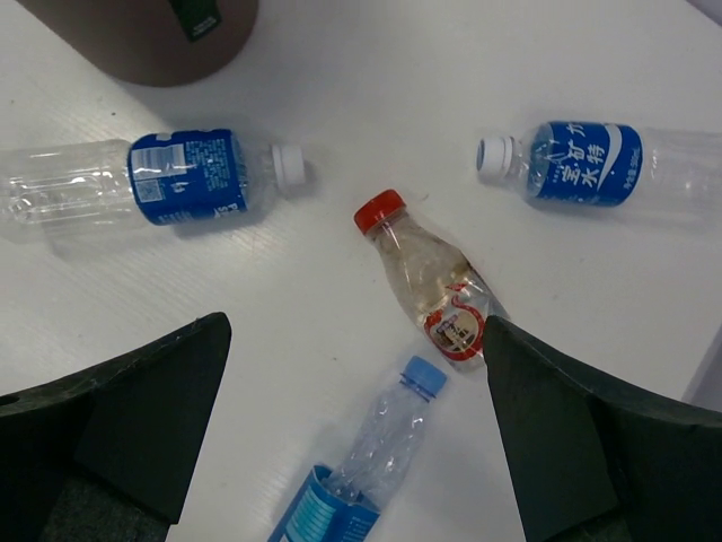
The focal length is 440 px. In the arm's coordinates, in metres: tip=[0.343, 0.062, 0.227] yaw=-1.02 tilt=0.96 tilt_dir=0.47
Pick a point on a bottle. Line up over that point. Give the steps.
Bottle: at (437, 287)
Going straight down, the gripper lands at: (333, 312)
Error right in the picture ≈ 0.075 m
Error up in the picture ≈ 0.019 m
Picture right, in the arm's axes = (cos(yaw), sin(yaw)) = (cos(-1.02), sin(-1.02)) = (0.523, -0.852)
Picture up, in the arm's axes = (-sin(yaw), cos(yaw)) = (0.852, 0.523)
Move = error right · picture right + error up · picture up = 0.075 · (0.523, -0.852) + 0.019 · (0.852, 0.523) = (0.055, -0.054) m
Goal = tip + move = (0.343, 0.062) + (0.055, -0.054) = (0.398, 0.008) m
Distance to move = √(0.055² + (-0.054)²) = 0.077 m
Lined up already (within 0.02 m)? 0.077 ≥ 0.02, so no
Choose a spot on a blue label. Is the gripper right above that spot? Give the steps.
Blue label: at (186, 175)
Going straight down, the gripper lands at: (333, 312)
Error right in the picture ≈ -0.100 m
Error up in the picture ≈ 0.091 m
Picture right, in the arm's axes = (cos(yaw), sin(yaw)) = (cos(-1.02), sin(-1.02)) = (0.523, -0.852)
Picture up, in the arm's axes = (-sin(yaw), cos(yaw)) = (0.852, 0.523)
Move = error right · picture right + error up · picture up = -0.100 · (0.523, -0.852) + 0.091 · (0.852, 0.523) = (0.025, 0.133) m
Goal = tip + move = (0.343, 0.062) + (0.025, 0.133) = (0.368, 0.195) m
Distance to move = √(0.025² + 0.133²) = 0.135 m
Lined up (within 0.02 m)? 0.135 ≥ 0.02, so no
